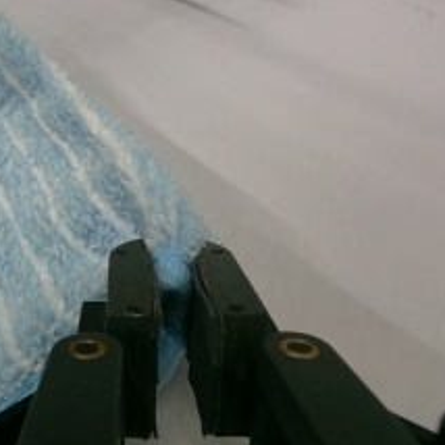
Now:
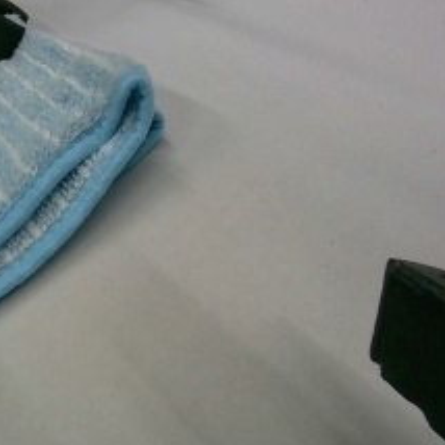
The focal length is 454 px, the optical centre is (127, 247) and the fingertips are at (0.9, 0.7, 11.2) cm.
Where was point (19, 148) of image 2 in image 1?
[13, 308]
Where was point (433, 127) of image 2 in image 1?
out of view
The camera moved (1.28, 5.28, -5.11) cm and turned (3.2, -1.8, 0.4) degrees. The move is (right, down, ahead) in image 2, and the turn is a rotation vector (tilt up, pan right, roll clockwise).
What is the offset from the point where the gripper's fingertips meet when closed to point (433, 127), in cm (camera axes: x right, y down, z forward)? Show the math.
In image 1: out of view, so can't triangulate
Depth ≈ 16.1 cm
Right of the camera ≈ 11.0 cm
Down from the camera ≈ -4.3 cm
From the fingertips = (right, down, depth) - fingertips = (11.0, -4.3, 16.1) - (0.9, 0.7, 11.2) = (10.1, -5.0, 4.9) cm
Would closing now pinch that exact spot? no
